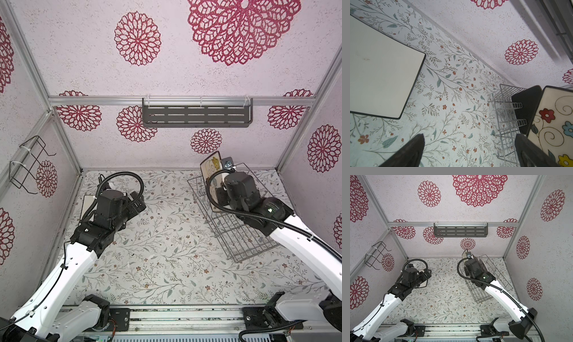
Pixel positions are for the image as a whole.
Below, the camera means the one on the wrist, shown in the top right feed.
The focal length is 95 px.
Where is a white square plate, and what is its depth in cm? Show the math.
Location: (375, 74)
Edges: (370, 115), (383, 33)
Size in the image = sqrt((383 - 370)^2 + (115 - 33)^2) = 83 px
Actual size ≈ 23.2 cm
Depth = focal length * actual size / size in the image = 95 * 23.2 / 83 = 26.6 cm
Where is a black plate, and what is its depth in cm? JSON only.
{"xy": [525, 106], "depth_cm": 50.2}
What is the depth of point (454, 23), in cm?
48.2
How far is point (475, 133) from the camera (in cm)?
40.0
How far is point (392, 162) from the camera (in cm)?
6.1
